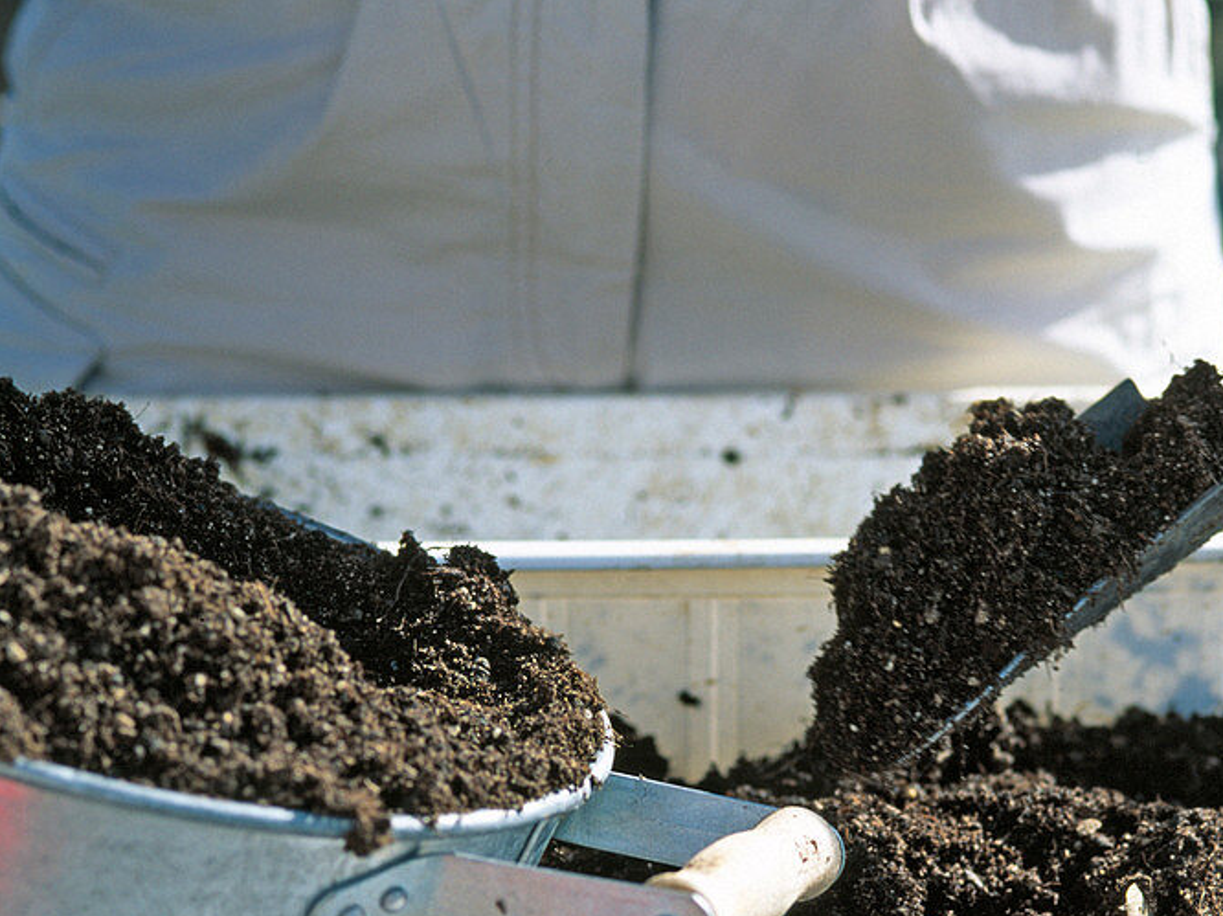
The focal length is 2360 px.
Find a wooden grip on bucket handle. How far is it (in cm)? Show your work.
Location: (761, 871)
Endpoints: (649, 883), (838, 841)
Apparent size = sqrt((838 - 649)^2 + (883 - 841)^2) = 194 px
Actual size ≈ 4.4 cm
Depth = focal length * actual size / apparent size = 2360 * 4.4 / 194 = 53.5 cm
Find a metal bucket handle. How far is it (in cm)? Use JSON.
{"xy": [595, 907], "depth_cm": 51.2}
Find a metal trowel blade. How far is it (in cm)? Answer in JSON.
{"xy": [1161, 546], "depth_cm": 67.8}
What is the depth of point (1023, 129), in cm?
92.2
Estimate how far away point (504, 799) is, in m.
0.53
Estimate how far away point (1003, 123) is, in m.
0.91
